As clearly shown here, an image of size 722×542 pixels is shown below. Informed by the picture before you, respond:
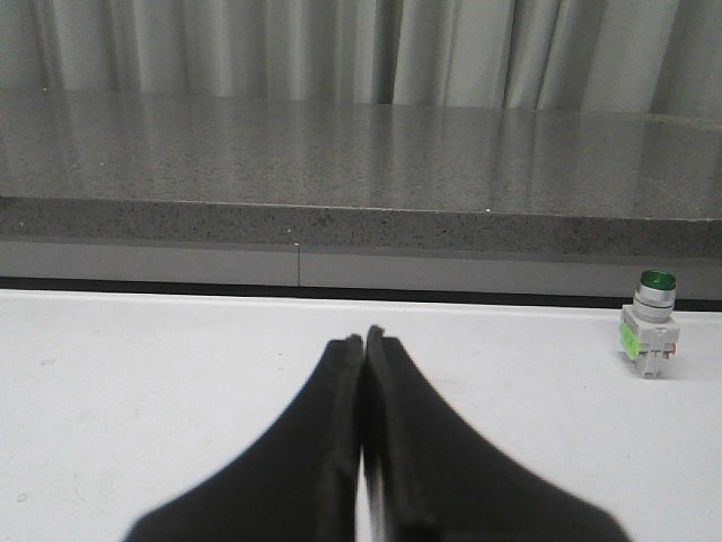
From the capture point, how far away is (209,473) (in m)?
0.337

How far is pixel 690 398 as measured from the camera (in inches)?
16.51

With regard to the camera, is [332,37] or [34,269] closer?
[34,269]

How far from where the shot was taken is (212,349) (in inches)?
18.04

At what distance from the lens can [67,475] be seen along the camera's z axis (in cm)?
33.1

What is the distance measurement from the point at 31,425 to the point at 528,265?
16.86 inches

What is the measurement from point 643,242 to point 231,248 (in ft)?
1.253

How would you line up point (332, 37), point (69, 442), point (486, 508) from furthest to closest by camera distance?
point (332, 37) > point (69, 442) > point (486, 508)

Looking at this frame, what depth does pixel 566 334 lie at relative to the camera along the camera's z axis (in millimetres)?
499

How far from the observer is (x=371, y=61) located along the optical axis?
3.415ft

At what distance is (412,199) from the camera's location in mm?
533

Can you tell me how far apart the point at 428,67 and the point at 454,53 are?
56 millimetres

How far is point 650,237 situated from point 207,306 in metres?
0.414

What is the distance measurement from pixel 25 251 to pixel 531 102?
89.2cm

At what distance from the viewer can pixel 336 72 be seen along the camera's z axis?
1085mm

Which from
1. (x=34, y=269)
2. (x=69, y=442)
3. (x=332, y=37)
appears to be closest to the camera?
(x=69, y=442)

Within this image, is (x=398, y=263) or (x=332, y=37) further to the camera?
(x=332, y=37)

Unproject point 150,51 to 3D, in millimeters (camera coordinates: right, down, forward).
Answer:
(-398, -366, 1050)

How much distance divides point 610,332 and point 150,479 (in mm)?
395

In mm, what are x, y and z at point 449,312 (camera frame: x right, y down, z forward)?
(84, 63, 529)

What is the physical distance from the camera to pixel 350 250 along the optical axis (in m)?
0.523

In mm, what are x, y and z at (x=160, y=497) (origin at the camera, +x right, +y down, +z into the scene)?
(-116, 144, 321)
